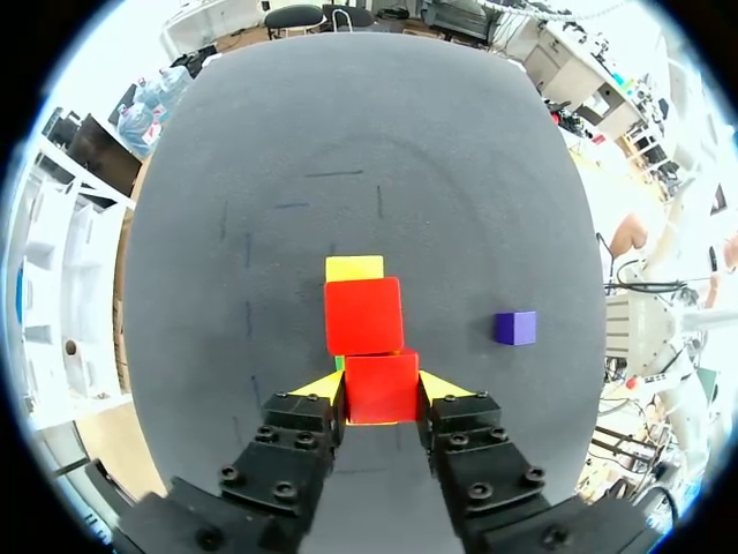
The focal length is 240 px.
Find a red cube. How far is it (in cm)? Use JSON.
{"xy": [362, 308], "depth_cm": 9.5}
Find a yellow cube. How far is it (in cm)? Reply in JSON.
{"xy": [341, 268], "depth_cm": 12.7}
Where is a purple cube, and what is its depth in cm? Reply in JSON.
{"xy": [516, 326], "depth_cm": 19.4}
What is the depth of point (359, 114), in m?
0.242
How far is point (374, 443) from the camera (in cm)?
19.6
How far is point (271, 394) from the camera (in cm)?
19.3
